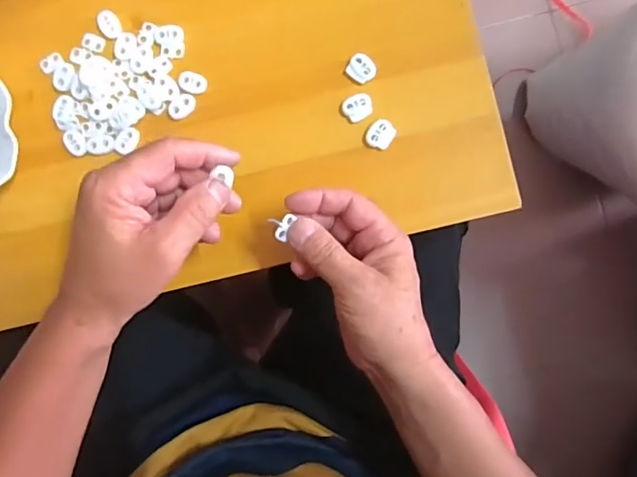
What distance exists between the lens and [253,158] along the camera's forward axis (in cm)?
40.0

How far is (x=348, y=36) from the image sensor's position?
1.297 ft

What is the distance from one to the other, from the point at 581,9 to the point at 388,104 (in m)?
0.742

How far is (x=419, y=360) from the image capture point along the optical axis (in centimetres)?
31.8

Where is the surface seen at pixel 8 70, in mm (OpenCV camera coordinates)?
(-253, -137, 411)

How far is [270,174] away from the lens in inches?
15.75

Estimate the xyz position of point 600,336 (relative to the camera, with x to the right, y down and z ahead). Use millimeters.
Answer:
(477, 165, 851)

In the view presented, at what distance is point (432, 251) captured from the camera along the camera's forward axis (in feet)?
1.550

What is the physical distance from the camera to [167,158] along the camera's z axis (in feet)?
0.977

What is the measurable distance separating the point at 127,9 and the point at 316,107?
0.566 ft

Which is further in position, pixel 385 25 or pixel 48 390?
pixel 385 25

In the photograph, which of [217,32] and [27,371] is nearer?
[27,371]

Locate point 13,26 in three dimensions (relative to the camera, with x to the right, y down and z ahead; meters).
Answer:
(-0.249, -0.174, 0.412)

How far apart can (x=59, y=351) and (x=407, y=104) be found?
0.290 metres

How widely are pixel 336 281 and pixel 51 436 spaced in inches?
8.09

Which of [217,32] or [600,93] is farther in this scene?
[600,93]

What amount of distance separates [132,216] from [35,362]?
106 millimetres

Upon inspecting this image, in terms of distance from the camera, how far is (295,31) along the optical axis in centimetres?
40.0

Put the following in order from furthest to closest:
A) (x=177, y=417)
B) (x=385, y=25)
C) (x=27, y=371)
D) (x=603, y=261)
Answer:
(x=603, y=261)
(x=177, y=417)
(x=385, y=25)
(x=27, y=371)

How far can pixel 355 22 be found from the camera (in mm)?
394

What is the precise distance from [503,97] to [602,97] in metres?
0.187

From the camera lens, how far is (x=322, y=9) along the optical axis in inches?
15.69

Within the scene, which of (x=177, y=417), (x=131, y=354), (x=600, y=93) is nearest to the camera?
(x=177, y=417)
